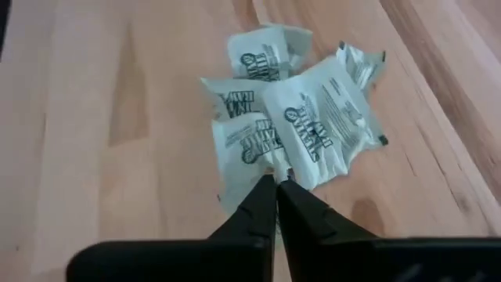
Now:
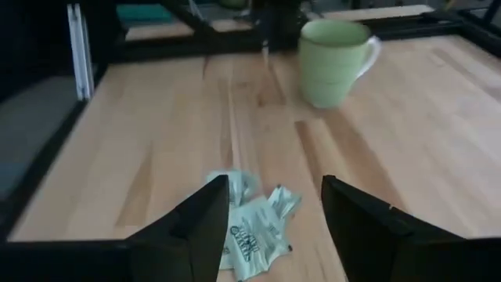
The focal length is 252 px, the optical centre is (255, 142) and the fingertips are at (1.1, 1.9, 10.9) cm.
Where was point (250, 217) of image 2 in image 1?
[313, 93]
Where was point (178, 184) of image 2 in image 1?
[184, 68]
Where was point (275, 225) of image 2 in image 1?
[355, 104]
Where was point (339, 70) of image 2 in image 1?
out of view
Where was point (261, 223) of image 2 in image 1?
[333, 102]
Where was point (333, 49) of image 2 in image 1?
out of view
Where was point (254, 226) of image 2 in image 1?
[322, 108]
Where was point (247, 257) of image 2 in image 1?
[315, 155]
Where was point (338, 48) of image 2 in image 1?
out of view
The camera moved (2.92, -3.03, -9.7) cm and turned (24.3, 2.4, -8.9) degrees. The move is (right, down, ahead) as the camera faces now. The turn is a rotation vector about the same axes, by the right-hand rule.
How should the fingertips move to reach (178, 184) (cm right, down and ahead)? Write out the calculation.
Same point in image 1: (184, 68)
Lens distortion: small
Corrected for the turn = (184, 68) rotated by (-24.3, -2.4, 8.9) degrees = (179, 166)
Shift in y = 166 - 184 = -18 px
Pixels from centre = 166 - 142 = 24 px
Depth = (focal length * move down - pixels from centre * move ahead) / shift = (252 * (-3.03) - 24 * (-9.7)) / (-18) = (-763.56 - (-232.8)) / (-18) = -530.76 / (-18) = 29.5 cm
Right of the camera = (x - centre x) * depth / focal length = (178 - 255) * 29.5 / 252 = -9.0 cm
Down from the camera = (y - centre y) * depth / focal length = (184 - 142) * 29.5 / 252 = 4.9 cm
From the fingertips = (right, down, depth) - fingertips = (-9.0, 4.9, 29.5) - (1.1, 1.9, 10.9) = (-10.1, 3.0, 18.6) cm
Between the fingers? no
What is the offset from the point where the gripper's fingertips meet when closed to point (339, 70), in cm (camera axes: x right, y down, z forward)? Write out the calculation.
Same point in image 1: out of view, so can't triangulate
Depth ~ 32.1 cm
Right of the camera = (x - centre x) * depth / focal length = (339 - 255) * 32.1 / 252 = 10.7 cm
Down from the camera = (y - centre y) * depth / focal length = (70 - 142) * 32.1 / 252 = -9.2 cm
From the fingertips = (right, down, depth) - fingertips = (10.7, -9.2, 32.1) - (1.1, 1.9, 10.9) = (9.6, -11.1, 21.2) cm
Between the fingers? no
